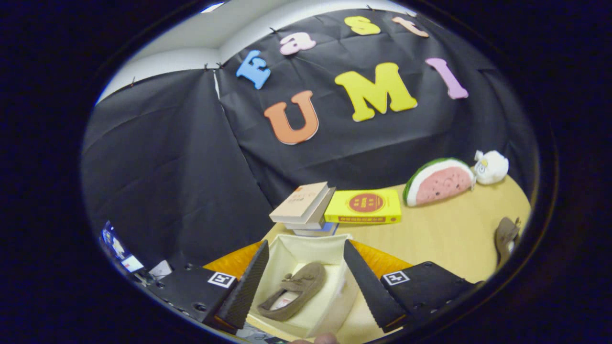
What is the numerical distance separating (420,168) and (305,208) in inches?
18.18

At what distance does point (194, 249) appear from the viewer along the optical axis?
2.126 feet

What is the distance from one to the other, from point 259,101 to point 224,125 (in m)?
0.34

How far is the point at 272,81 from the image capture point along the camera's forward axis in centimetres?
75.6

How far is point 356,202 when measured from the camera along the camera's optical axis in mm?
545

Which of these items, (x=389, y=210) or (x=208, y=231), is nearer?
(x=389, y=210)

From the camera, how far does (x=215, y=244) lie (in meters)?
0.77

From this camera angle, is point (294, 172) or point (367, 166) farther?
point (294, 172)

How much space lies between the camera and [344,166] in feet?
2.70

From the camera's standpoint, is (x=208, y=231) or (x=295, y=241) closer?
(x=295, y=241)

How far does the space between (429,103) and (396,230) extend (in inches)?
28.04

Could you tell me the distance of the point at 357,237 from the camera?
457 millimetres

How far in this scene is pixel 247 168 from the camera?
104.2cm

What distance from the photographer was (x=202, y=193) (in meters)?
0.79

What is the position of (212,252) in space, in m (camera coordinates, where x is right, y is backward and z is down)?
(-0.655, -0.732, 0.604)

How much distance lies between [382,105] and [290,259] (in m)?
0.83

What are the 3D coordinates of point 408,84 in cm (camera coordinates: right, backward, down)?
(49.4, -52.0, -52.3)

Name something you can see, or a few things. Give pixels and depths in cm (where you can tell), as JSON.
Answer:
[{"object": "open storage box", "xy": [330, 248], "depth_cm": 29.6}, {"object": "tabletop", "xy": [449, 234]}, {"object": "small white plush toy", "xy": [491, 167]}, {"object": "yellow book", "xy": [364, 206], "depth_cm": 51.0}, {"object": "brown loafer", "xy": [293, 296]}, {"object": "watermelon-slice plush", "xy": [439, 181], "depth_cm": 39.2}]
